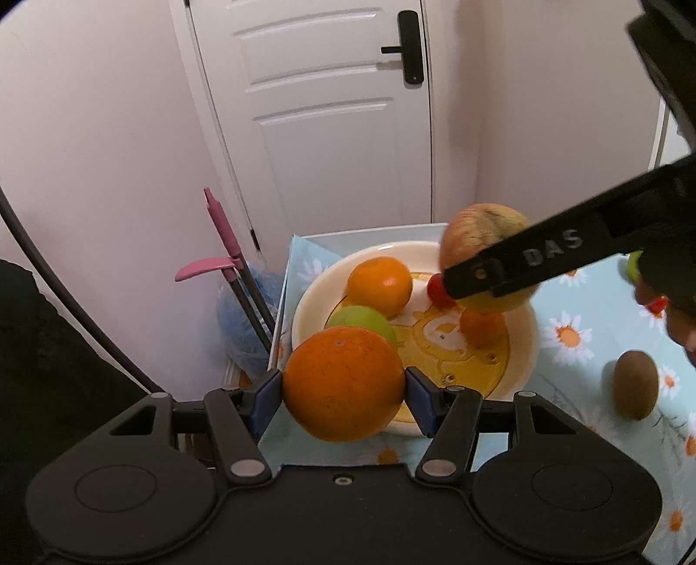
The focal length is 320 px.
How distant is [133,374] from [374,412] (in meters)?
0.411

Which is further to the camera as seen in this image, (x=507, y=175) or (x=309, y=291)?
(x=507, y=175)

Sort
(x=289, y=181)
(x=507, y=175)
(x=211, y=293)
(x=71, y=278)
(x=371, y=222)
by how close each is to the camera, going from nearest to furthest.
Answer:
(x=71, y=278) → (x=507, y=175) → (x=211, y=293) → (x=289, y=181) → (x=371, y=222)

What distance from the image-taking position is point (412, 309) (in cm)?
29.6

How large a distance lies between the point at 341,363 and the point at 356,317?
107mm

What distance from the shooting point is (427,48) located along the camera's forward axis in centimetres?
81.0

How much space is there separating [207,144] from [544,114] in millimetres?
1110

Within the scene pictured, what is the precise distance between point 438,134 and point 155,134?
94.8 cm

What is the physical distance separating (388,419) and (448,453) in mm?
66

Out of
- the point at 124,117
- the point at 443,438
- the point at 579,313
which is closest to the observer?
the point at 443,438

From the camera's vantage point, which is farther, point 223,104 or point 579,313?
point 223,104

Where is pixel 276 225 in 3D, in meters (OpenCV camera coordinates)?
(-0.283, -0.319, 1.325)

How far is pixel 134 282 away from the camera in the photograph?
2.145ft

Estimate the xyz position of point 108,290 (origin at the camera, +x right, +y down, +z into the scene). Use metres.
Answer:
(-0.500, -0.021, 0.557)

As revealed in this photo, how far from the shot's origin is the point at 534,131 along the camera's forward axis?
659 millimetres

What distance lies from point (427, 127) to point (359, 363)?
1.145m

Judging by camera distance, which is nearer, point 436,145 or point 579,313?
point 579,313

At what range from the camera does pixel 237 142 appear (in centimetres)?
105.5

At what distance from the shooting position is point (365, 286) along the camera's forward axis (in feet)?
0.880

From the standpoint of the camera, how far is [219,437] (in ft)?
0.237

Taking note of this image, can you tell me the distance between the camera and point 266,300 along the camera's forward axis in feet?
2.841

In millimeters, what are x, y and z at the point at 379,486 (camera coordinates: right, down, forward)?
(7, 37, 56)

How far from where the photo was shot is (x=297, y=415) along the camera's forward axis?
0.128m
